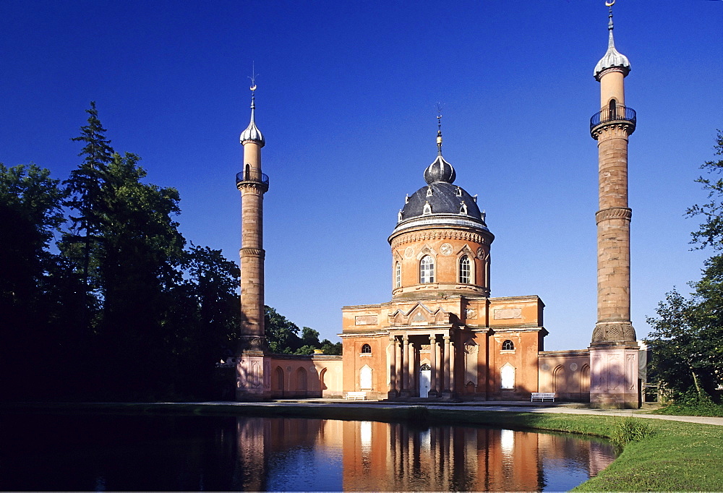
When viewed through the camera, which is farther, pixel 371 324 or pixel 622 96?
pixel 371 324

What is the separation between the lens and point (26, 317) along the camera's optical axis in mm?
36906

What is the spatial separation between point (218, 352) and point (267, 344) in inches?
146

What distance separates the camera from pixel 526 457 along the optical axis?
16.2 m

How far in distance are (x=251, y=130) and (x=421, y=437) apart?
28709 millimetres

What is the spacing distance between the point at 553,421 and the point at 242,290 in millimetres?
24014

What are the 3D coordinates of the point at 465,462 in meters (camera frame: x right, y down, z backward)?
(2.60, 5.41, -15.43)

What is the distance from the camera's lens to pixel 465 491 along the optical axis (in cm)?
1188

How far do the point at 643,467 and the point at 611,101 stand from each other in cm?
2666

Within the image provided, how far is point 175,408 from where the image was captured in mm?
32562

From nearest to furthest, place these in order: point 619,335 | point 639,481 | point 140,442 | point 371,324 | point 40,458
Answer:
point 639,481, point 40,458, point 140,442, point 619,335, point 371,324

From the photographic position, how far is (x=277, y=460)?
52.2 feet

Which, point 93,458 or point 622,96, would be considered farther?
point 622,96

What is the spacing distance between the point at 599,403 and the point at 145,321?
27.7 meters

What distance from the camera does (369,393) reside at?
43.4 meters

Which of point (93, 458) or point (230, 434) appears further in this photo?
point (230, 434)

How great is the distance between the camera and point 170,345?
133ft

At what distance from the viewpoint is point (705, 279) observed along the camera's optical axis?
2364cm

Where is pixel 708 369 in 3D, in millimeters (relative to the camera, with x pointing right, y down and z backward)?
(14780, 5244, -26203)

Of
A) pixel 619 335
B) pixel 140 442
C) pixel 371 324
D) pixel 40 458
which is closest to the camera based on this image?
pixel 40 458

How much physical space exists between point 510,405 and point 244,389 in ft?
55.9

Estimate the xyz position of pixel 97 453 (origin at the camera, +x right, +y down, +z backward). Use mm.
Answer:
(-7502, 5880, -17484)

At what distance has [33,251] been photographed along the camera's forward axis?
3744 cm
